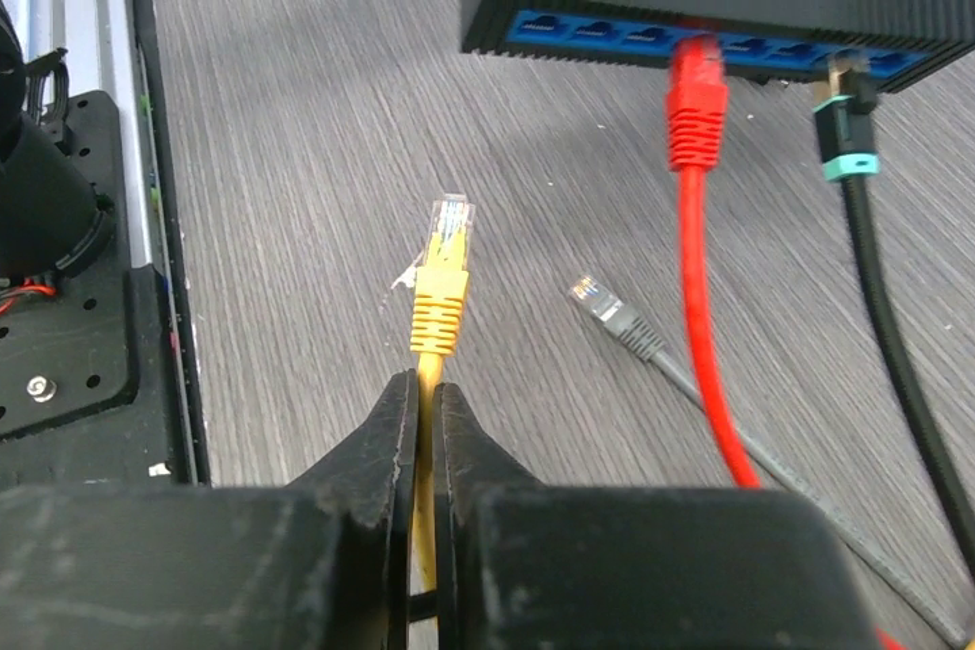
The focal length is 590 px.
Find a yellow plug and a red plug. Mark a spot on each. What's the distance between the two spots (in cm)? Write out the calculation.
Yellow plug: at (440, 274), depth ≈ 14.6 cm
Red plug: at (699, 94), depth ≈ 14.7 cm
Difference across the image ≈ 8.0 cm
Depth difference = 14.7 − 14.6 = 0.1 cm
Straight-line distance = √(difference across the image² + depth difference²) = √(8.0² + 0.1²) = 8.0 cm
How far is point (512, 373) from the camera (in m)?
0.24
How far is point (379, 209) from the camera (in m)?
0.28
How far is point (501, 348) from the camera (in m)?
0.24
